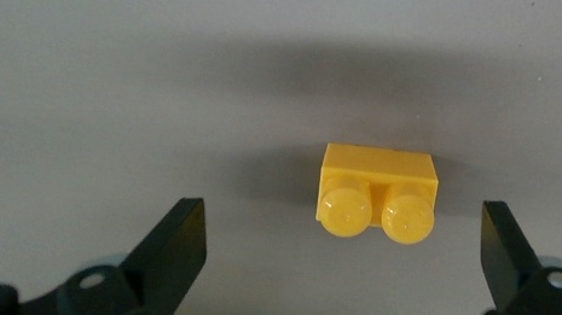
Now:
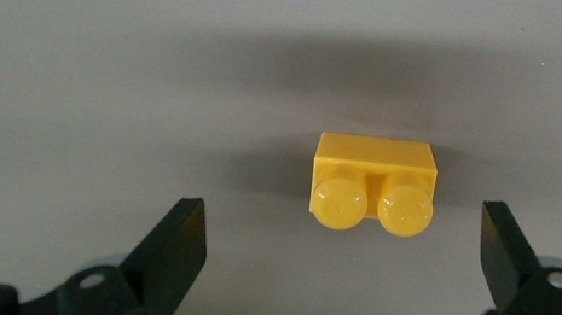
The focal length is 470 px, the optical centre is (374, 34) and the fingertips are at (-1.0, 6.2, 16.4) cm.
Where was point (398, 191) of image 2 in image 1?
[401, 200]
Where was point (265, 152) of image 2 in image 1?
[271, 160]
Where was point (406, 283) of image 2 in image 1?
[408, 288]
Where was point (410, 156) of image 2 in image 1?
[412, 167]
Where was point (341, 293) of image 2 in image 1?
[345, 298]
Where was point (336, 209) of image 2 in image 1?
[342, 217]
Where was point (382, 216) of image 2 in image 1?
[386, 224]
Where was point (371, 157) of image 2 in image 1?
[375, 167]
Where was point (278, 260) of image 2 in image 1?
[283, 265]
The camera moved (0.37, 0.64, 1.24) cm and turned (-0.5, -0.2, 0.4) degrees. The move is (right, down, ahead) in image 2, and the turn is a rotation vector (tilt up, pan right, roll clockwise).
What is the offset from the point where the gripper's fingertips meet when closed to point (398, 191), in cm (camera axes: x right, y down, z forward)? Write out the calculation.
Same point in image 1: (401, 200)
Lens distortion: small
Corrected for the turn = (401, 200) rotated by (0.5, 0.2, -0.4) degrees = (404, 195)
Disparity in x = 404 - 398 = 6 px, too small to triangulate
Estimated depth ≈ 23.2 cm
Right of the camera = (x - centre x) · depth / focal length = (398 - 374) · 23.2 / 470 = 1.2 cm
Down from the camera = (y - centre y) · depth / focal length = (191 - 34) · 23.2 / 470 = 7.7 cm
Offset = (right, down, depth) - fingertips = (1.2, 7.7, 23.2) - (-1.0, 6.2, 16.4) = (2.2, 1.5, 6.8) cm
Between the fingers? no
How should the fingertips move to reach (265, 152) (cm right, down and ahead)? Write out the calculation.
Same point in image 1: (271, 160)
Lens distortion: small
Corrected for the turn = (271, 160) rotated by (0.5, 0.2, -0.4) degrees = (274, 156)
Disparity in x = 274 - 265 = 9 px, too small to triangulate
Estimated depth ≈ 27.4 cm
Right of the camera = (x - centre x) · depth / focal length = (265 - 374) · 27.4 / 470 = -6.4 cm
Down from the camera = (y - centre y) · depth / focal length = (152 - 34) · 27.4 / 470 = 6.9 cm
Offset = (right, down, depth) - fingertips = (-6.4, 6.9, 27.4) - (-1.0, 6.2, 16.4) = (-5.4, 0.7, 11.0) cm
Between the fingers? no
